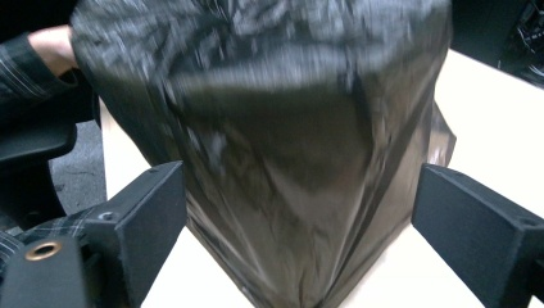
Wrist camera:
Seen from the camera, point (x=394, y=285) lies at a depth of 23.4 centimetres.
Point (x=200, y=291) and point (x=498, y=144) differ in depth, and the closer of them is point (x=200, y=291).
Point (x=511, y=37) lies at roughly 134.5 centimetres from the camera.
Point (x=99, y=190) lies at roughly 118.8 centimetres from the camera.
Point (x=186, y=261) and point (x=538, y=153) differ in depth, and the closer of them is point (x=186, y=261).
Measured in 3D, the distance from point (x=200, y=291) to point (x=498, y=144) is 37.1 centimetres.
